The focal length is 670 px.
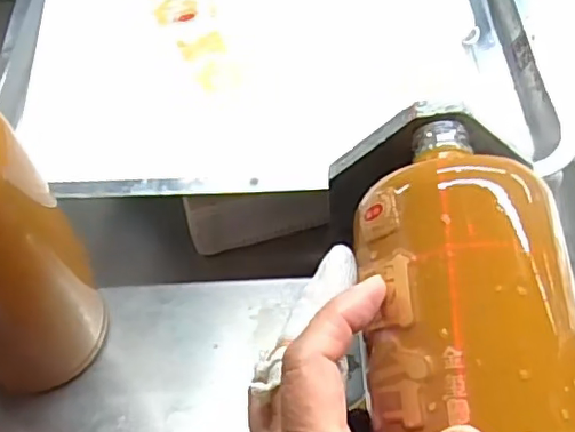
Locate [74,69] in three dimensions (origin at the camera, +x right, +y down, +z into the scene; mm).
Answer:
(-140, -97, 436)

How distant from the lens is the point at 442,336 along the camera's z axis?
233 millimetres

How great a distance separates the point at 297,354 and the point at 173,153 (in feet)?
0.65

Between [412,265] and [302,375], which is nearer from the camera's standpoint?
[302,375]

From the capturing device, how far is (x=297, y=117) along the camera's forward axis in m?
0.41

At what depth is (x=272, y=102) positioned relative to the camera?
418 millimetres

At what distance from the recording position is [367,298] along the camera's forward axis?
9.46 inches

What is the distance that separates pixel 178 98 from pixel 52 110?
78 millimetres

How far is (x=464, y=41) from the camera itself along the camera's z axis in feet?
1.47

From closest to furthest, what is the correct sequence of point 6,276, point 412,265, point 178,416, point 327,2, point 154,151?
1. point 412,265
2. point 6,276
3. point 178,416
4. point 154,151
5. point 327,2

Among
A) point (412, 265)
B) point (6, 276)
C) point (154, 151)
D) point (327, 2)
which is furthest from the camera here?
point (327, 2)

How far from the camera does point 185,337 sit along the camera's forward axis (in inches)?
14.96

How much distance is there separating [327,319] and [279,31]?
28.5 centimetres

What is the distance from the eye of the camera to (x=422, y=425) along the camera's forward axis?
8.93 inches

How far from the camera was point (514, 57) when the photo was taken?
0.43 m

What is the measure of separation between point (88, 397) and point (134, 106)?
17.7 centimetres

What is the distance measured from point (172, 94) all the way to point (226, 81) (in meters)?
0.04

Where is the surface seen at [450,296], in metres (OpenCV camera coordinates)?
(0.057, 0.028, 0.235)

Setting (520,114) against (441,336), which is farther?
(520,114)

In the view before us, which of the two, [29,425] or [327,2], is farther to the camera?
[327,2]

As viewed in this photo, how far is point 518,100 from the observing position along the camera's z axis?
410mm

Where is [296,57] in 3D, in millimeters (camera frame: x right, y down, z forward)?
(6, -106, 446)

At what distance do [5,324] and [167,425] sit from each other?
10.0 centimetres
